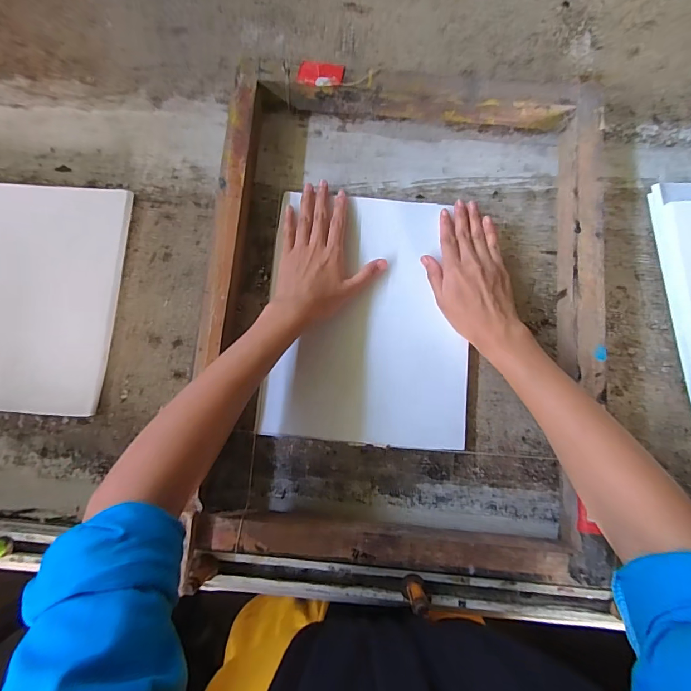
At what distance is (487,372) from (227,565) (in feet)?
1.06

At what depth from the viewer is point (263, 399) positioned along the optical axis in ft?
1.41

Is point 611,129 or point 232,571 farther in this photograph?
point 611,129

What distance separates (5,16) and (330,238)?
526 millimetres

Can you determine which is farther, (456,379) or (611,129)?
(611,129)

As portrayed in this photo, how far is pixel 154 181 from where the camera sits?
0.47 m

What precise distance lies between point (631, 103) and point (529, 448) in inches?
17.03

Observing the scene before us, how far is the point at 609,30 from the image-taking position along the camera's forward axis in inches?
19.75

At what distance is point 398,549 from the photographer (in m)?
0.37

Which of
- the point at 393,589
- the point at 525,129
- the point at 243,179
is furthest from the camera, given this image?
the point at 525,129

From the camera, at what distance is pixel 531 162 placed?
1.574ft

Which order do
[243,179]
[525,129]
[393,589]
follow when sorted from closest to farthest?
[393,589] → [243,179] → [525,129]

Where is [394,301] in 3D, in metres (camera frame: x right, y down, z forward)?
(0.053, -0.048, 0.445)

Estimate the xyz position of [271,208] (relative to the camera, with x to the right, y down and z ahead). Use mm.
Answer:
(-87, -160, 470)

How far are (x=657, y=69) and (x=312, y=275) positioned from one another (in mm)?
501

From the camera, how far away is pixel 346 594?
1.259 ft

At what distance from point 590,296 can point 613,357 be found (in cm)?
8.7

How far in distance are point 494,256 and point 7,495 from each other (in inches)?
22.21

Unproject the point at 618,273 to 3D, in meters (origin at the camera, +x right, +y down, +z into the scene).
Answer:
(0.307, -0.082, 0.462)

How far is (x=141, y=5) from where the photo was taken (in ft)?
1.70

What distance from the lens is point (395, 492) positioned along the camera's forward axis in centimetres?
42.8

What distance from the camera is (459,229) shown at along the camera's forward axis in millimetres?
444

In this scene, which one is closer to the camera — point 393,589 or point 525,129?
point 393,589
